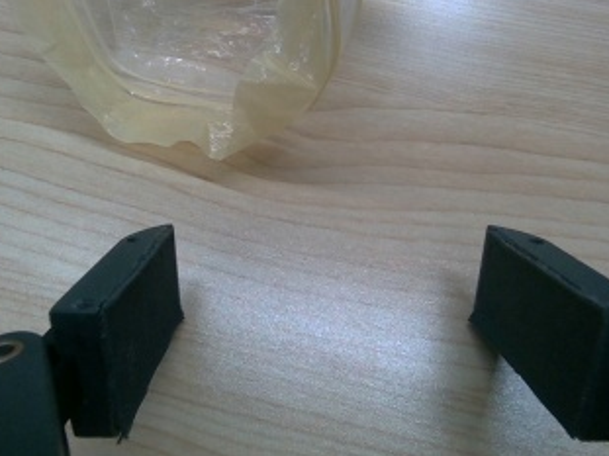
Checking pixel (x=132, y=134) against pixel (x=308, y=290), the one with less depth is pixel (x=308, y=290).
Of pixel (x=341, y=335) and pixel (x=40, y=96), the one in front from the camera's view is pixel (x=341, y=335).
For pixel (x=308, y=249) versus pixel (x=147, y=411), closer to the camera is pixel (x=147, y=411).
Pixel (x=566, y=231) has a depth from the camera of 0.119 meters.
